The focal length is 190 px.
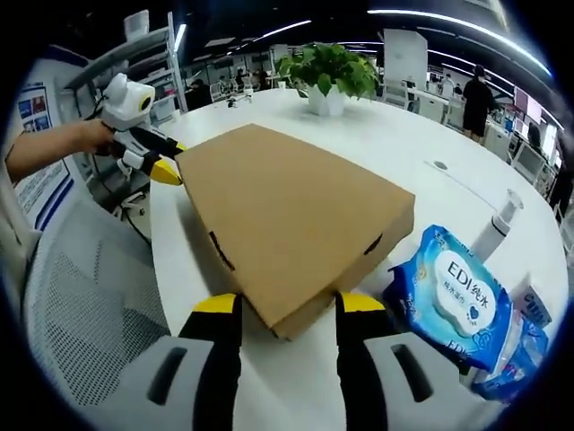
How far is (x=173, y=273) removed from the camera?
0.675 feet

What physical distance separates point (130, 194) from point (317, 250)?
2.51 meters

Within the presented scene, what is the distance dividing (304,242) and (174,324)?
17.7cm

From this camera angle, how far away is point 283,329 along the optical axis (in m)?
0.09

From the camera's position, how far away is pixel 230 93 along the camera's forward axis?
4.92m

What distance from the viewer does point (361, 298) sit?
3.61 inches

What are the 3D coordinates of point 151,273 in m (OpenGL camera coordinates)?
(-0.210, -0.094, -0.224)

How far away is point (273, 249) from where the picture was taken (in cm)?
11.6

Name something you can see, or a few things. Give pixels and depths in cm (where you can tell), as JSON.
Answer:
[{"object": "pump bottle", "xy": [498, 224]}, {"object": "grey mesh chair", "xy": [81, 305]}, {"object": "potted plant", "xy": [329, 76], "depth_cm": 46.6}]

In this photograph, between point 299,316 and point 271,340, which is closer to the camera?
point 299,316

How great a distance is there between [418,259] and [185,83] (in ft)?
23.18

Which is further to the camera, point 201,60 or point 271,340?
point 201,60

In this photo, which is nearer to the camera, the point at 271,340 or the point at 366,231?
the point at 366,231

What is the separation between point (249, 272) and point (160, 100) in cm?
238.4

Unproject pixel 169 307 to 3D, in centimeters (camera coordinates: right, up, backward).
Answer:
(-13.9, -11.2, -17.1)

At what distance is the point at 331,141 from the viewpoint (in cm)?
44.9

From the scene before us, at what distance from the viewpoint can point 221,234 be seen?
0.426 ft

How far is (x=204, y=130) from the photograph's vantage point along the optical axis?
671 mm
